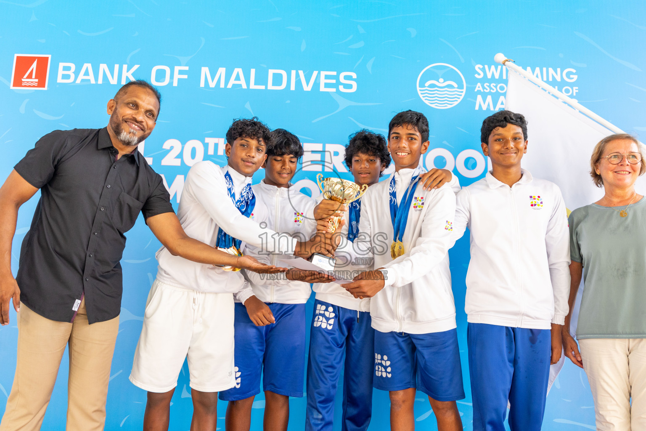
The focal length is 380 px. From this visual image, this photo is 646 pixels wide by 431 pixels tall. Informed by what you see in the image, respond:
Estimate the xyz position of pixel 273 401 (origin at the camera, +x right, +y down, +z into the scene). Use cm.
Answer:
(-33, 123, 254)

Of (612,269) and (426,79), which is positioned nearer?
(612,269)

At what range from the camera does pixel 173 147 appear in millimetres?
3344

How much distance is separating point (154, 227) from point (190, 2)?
7.59 ft

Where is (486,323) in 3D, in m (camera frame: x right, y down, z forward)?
(1.00, 0.66, 2.34)

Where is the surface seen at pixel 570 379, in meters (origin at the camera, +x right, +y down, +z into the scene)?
(2.08, 1.38, 3.23)

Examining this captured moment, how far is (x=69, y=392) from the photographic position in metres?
2.11

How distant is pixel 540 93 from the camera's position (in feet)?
9.89

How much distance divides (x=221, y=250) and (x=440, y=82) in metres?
2.43

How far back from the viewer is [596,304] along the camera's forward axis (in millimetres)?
2281

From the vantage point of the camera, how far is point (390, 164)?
339cm

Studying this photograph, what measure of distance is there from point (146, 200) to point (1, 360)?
88.0 inches

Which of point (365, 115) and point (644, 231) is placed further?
point (365, 115)

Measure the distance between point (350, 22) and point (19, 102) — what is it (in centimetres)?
304

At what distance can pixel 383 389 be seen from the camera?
7.70ft

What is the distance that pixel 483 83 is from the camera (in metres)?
3.43

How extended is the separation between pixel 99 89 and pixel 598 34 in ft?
14.9

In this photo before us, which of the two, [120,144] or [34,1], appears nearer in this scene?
[120,144]

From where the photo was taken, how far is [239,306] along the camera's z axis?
2.59 meters

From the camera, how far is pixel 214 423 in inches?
93.4

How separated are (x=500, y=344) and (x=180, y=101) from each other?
3.13 metres
